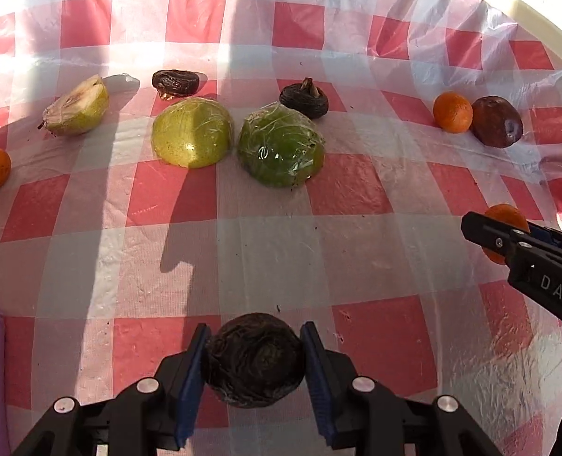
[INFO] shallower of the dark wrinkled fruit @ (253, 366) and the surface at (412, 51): the dark wrinkled fruit @ (253, 366)
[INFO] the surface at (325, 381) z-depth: 7.6 cm
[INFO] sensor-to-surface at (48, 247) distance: 14.0 cm
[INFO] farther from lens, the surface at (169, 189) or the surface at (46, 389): the surface at (169, 189)
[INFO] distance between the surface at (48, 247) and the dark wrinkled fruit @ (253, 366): 15.3 cm
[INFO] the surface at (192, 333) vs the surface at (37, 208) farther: the surface at (37, 208)
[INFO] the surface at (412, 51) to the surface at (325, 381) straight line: 37.0 cm
